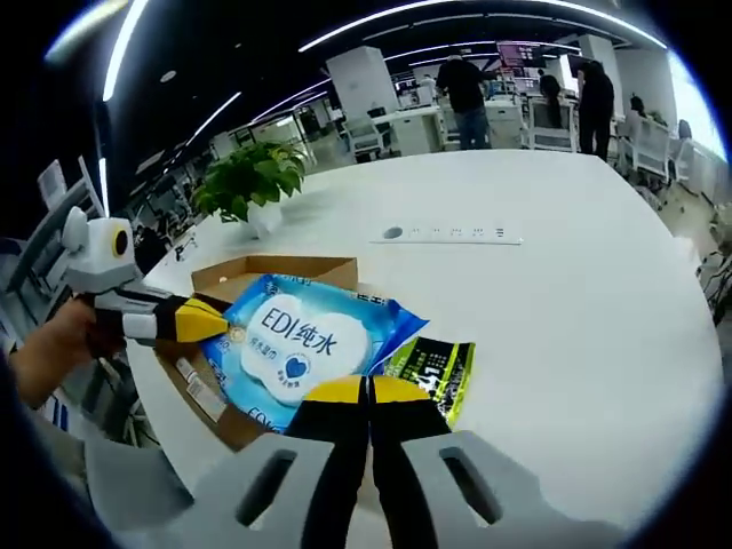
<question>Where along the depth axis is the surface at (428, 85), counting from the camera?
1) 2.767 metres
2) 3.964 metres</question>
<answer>2) 3.964 metres</answer>
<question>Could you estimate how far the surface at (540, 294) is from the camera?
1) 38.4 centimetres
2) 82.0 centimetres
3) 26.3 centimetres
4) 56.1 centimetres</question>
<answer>3) 26.3 centimetres</answer>
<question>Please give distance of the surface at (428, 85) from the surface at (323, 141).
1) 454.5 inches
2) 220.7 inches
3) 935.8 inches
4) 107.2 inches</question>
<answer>4) 107.2 inches</answer>
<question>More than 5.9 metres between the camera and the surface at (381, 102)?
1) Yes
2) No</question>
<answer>2) No</answer>
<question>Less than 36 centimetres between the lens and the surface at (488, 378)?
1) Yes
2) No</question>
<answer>1) Yes</answer>
